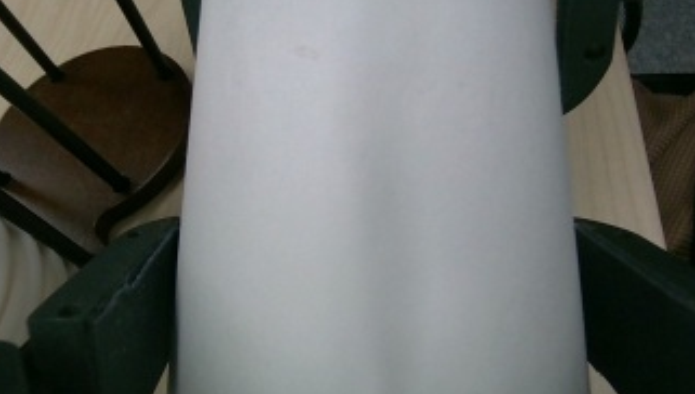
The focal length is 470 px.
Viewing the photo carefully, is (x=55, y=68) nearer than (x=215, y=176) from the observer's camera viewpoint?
No

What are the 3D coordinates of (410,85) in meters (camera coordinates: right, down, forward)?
(0.008, -0.014, 0.062)

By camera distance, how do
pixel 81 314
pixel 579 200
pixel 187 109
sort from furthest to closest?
1. pixel 187 109
2. pixel 579 200
3. pixel 81 314

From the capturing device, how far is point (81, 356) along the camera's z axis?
0.06 metres

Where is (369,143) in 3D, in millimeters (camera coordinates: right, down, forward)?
(3, -7, 61)

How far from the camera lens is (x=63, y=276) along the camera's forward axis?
163 mm

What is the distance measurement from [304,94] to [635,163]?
175mm

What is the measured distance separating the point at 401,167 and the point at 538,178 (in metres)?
0.02

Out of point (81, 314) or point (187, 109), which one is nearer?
point (81, 314)

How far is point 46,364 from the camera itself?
6.0 centimetres

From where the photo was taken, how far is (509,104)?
66 mm

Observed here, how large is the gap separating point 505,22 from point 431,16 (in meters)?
0.01

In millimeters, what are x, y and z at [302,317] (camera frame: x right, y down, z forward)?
(-6, 15, 60)

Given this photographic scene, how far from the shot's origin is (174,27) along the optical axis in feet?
0.89

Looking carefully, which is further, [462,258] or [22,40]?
[22,40]

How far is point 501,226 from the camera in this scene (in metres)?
0.06

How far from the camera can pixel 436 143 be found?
6.2 cm

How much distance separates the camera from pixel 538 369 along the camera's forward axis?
62 mm

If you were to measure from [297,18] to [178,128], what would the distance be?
0.17 metres

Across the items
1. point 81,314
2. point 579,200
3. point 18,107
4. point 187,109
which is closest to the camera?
point 81,314

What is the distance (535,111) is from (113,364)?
7.0 cm

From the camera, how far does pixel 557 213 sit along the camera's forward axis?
7.0 centimetres

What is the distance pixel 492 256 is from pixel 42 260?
6.16 inches
